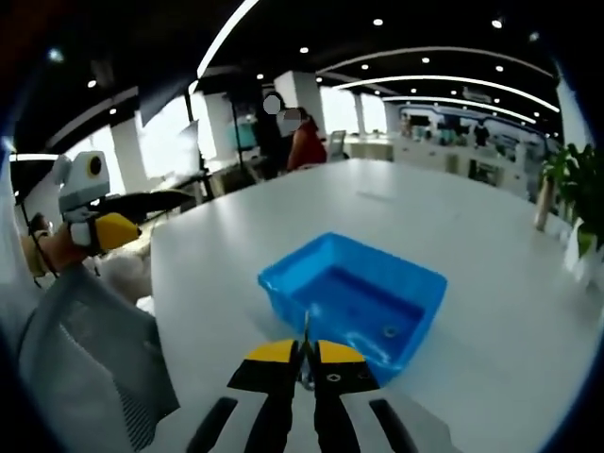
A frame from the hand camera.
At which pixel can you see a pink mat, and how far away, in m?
This image doesn't seem to have a pink mat in it.

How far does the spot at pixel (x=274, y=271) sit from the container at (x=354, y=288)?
approx. 0.104 m

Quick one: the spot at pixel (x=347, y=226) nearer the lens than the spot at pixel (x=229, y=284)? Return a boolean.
false

